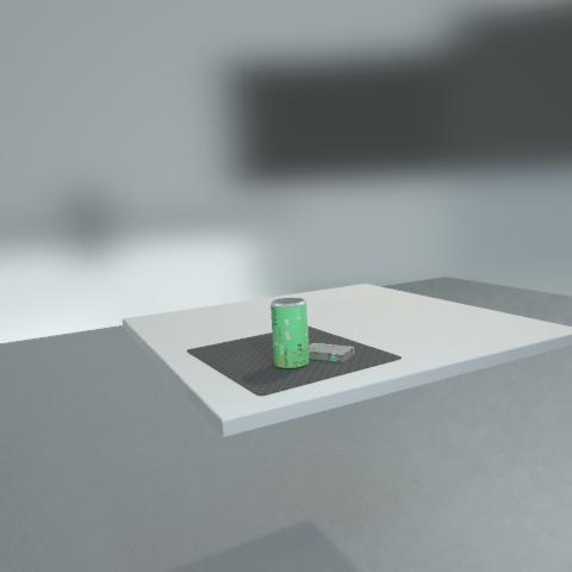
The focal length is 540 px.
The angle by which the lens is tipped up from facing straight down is 81°.
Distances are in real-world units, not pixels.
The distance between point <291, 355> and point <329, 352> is 8.5 centimeters.
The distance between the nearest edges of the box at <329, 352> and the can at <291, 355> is 0.8 centimeters.
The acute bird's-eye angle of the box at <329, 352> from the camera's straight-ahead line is 60°.
